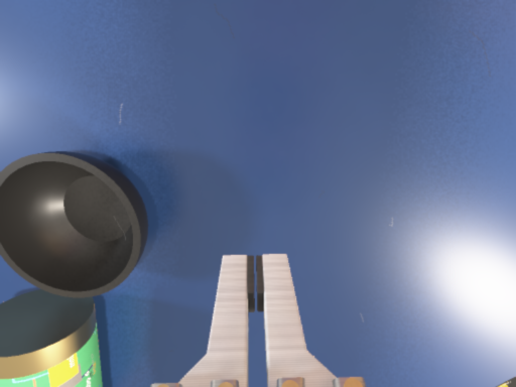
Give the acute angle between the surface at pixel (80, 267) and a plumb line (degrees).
25
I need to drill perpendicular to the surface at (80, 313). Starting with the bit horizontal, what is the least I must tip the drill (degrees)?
0
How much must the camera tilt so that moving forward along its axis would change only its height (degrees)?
17
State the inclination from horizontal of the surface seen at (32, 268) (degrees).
87
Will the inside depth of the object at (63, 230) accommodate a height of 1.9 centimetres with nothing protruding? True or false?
true
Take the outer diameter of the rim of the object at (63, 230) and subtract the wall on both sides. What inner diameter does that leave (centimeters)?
7.8
